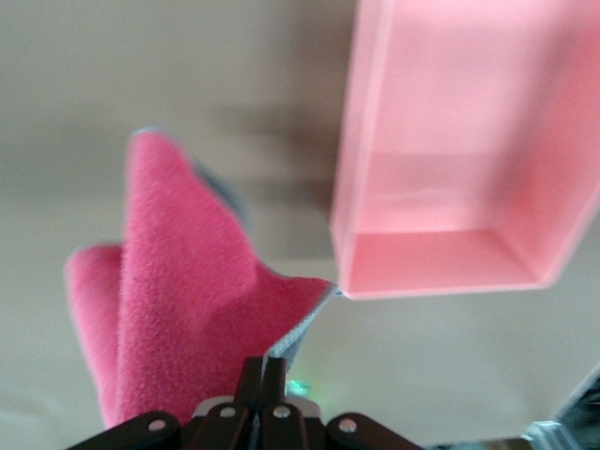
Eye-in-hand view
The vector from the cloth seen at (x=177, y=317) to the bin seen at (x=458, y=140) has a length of 37.5 cm.
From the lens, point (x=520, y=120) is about 43.6 cm away.
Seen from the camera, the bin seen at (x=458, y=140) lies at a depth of 44.1 cm.
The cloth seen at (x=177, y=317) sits 17.2 cm from the camera.
